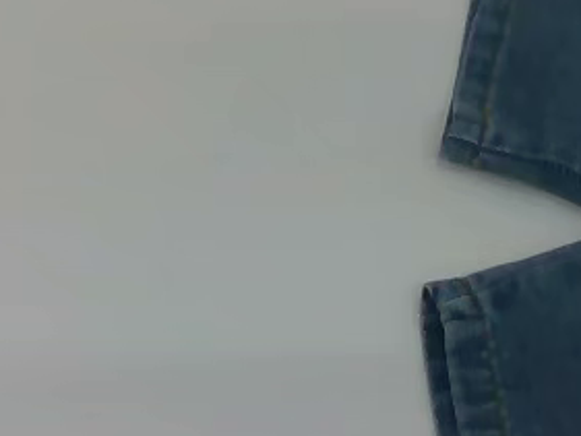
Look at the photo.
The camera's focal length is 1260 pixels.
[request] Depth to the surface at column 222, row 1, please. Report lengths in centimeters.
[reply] 64
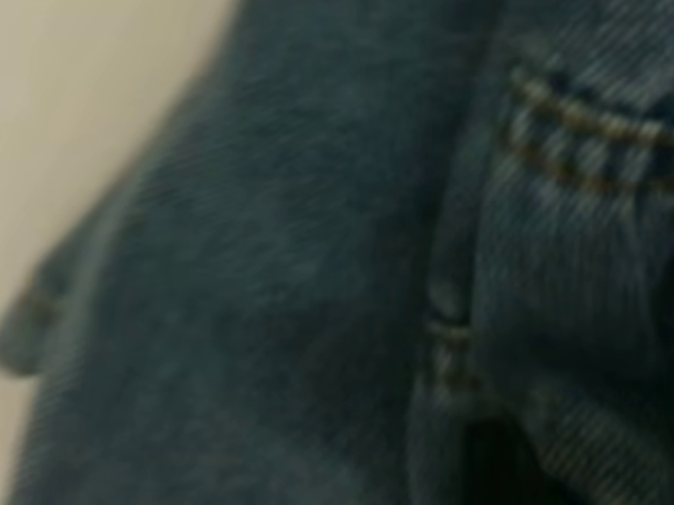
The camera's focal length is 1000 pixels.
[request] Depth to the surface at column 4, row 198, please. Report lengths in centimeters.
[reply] 18
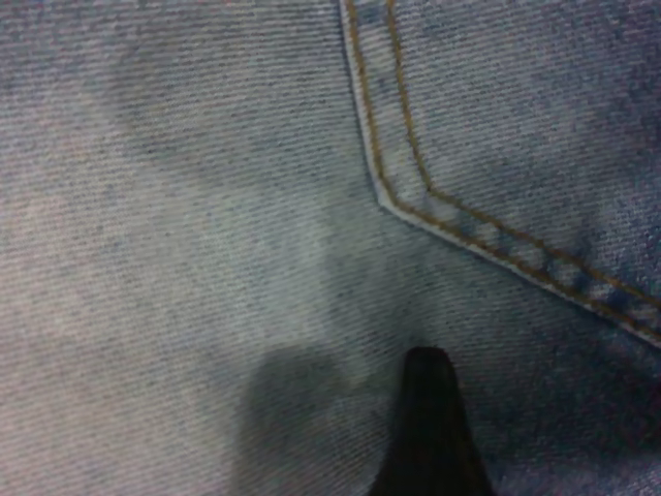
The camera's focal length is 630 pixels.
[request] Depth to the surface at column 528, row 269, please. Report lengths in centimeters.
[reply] 12
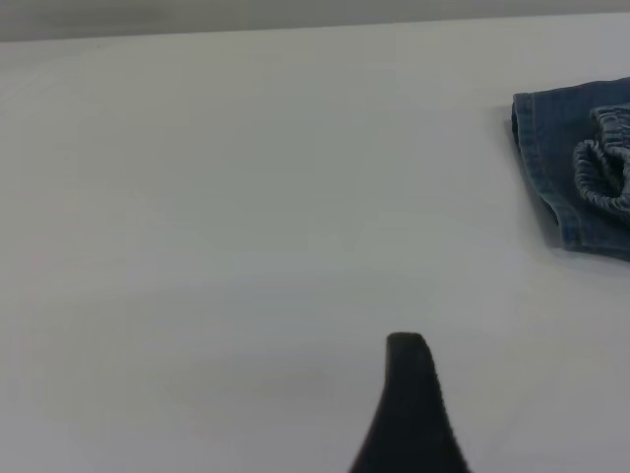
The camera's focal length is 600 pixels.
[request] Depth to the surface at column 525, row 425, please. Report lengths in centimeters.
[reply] 43
